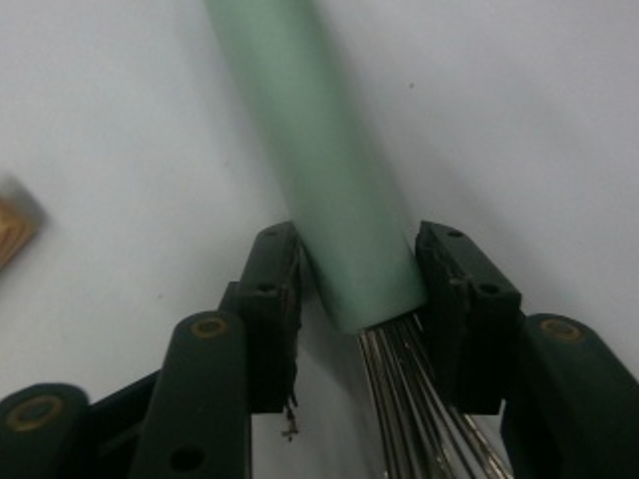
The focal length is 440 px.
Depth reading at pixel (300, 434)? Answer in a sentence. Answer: Looking through the camera, pixel (300, 434) is about 109 millimeters away.
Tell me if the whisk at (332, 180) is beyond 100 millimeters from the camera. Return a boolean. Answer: False
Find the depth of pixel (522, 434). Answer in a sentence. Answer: The distance between the lens and pixel (522, 434) is 67 millimeters.
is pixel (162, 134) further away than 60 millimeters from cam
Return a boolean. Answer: True
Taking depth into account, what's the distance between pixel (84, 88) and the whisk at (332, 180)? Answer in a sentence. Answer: Taking depth into account, pixel (84, 88) and the whisk at (332, 180) are 74 millimeters apart.
